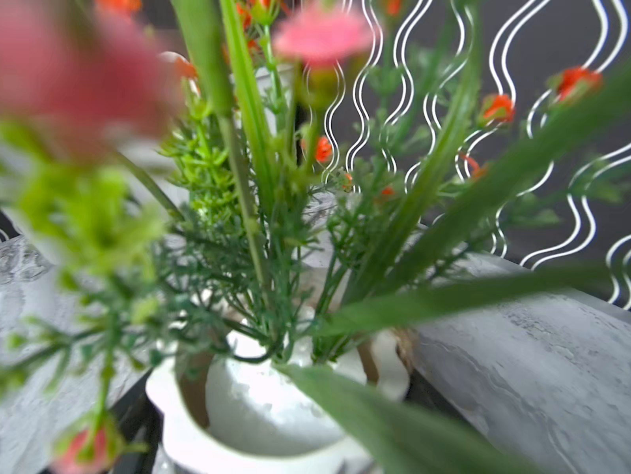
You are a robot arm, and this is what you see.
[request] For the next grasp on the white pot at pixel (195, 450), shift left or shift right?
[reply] left
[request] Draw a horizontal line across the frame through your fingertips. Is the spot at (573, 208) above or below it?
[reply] above
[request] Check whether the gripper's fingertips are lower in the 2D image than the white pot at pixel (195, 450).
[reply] no
